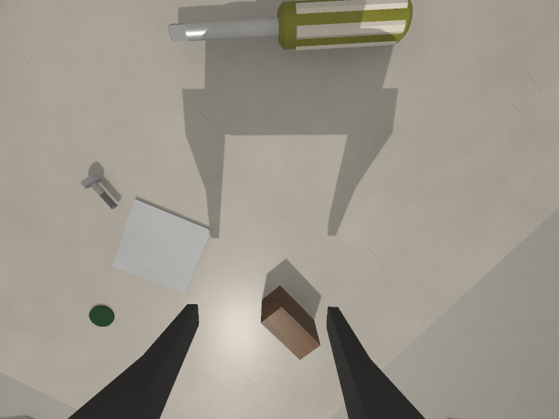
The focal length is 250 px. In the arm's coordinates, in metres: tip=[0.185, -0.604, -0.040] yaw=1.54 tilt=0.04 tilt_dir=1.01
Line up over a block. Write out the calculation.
Block: at (289, 323)
Spot straight below the gripper: (264, 277)
Gap right in the picture ≈ 0.020 m
Gap up in the picture ≈ -0.022 m
Picture right, in the arm's axes = (cos(yaw), sin(yaw)) = (cos(1.54), sin(1.54)) = (0.031, 1.000)
Picture up, in the arm's axes = (-sin(yaw), cos(yaw)) = (-1.000, 0.031)
Move = gap right × picture right + gap up × picture up = 0.020 × (0.031, 1.000) + (-0.022) × (-1.000, 0.031) = (0.023, 0.019) m
New position = tip + move = (0.185, -0.604) + (0.023, 0.019) = (0.208, -0.585) m
Length of the move = √(0.023² + 0.019²) = 0.030 m
Lined up already (within 0.02 m)? 0.030 ≥ 0.02, so no
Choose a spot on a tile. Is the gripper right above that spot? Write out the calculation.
Tile: at (161, 246)
Spot straight below the gripper: (264, 277)
Gap right in the picture ≈ -0.082 m
Gap up in the picture ≈ 0.027 m
Picture right, in the arm's axes = (cos(yaw), sin(yaw)) = (cos(1.54), sin(1.54)) = (0.031, 1.000)
Picture up, in the arm's axes = (-sin(yaw), cos(yaw)) = (-1.000, 0.031)
Move = gap right × picture right + gap up × picture up = -0.082 × (0.031, 1.000) + 0.027 × (-1.000, 0.031) = (-0.030, -0.081) m
New position = tip + move = (0.185, -0.604) + (-0.030, -0.081) = (0.155, -0.685) m
Length of the move = √((-0.030)² + (-0.081)²) = 0.086 m
Lined up (within 0.02 m)? 0.086 ≥ 0.02, so no
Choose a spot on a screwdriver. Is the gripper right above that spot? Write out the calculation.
Screwdriver: at (313, 25)
Spot straight below the gripper: (264, 277)
Gap right in the picture ≈ 0.027 m
Gap up in the picture ≈ 0.176 m
Picture right, in the arm's axes = (cos(yaw), sin(yaw)) = (cos(1.54), sin(1.54)) = (0.031, 1.000)
Picture up, in the arm's axes = (-sin(yaw), cos(yaw)) = (-1.000, 0.031)
Move = gap right × picture right + gap up × picture up = 0.027 × (0.031, 1.000) + 0.176 × (-1.000, 0.031) = (-0.175, 0.032) m
New position = tip + move = (0.185, -0.604) + (-0.175, 0.032) = (0.010, -0.572) m
Length of the move = √((-0.175)² + 0.032²) = 0.178 m
Lined up (within 0.02 m)? 0.178 ≥ 0.02, so no
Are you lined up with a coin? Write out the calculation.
Coin: at (102, 316)
Spot straight below the gripper: (264, 277)
Gap right in the picture ≈ -0.137 m
Gap up in the picture ≈ -0.037 m
Picture right, in the arm's axes = (cos(yaw), sin(yaw)) = (cos(1.54), sin(1.54)) = (0.031, 1.000)
Picture up, in the arm's axes = (-sin(yaw), cos(yaw)) = (-1.000, 0.031)
Move = gap right × picture right + gap up × picture up = -0.137 × (0.031, 1.000) + (-0.037) × (-1.000, 0.031) = (0.033, -0.138) m
New position = tip + move = (0.185, -0.604) + (0.033, -0.138) = (0.218, -0.742) m
Length of the move = √(0.033² + (-0.138)²) = 0.142 m
Lined up (within 0.02 m)? 0.142 ≥ 0.02, so no
